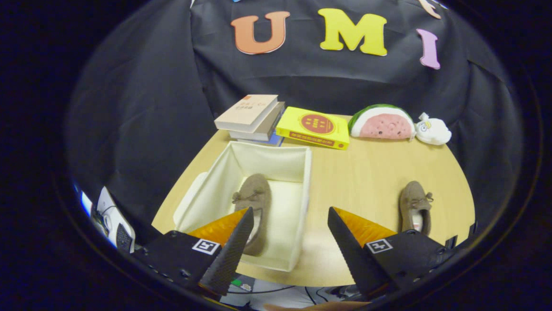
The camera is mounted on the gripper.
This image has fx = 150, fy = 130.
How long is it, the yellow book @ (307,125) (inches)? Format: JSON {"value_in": 10.4}
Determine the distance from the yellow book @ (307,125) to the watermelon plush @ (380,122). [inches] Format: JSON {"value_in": 11.4}
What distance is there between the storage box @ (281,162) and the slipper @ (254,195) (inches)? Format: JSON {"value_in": 4.0}
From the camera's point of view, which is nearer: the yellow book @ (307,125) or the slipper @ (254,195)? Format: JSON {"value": "slipper"}
